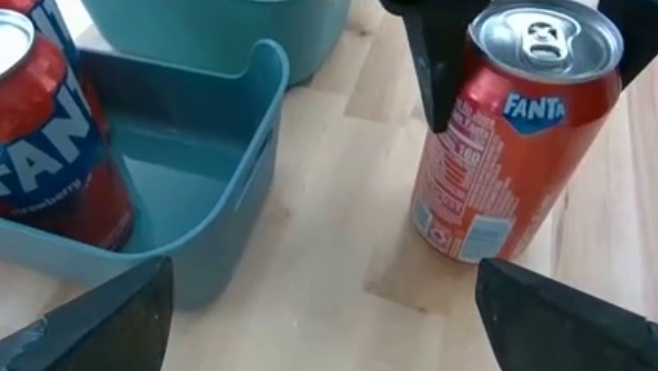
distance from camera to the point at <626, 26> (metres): 0.199
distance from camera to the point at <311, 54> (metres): 0.337
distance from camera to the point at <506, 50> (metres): 0.184
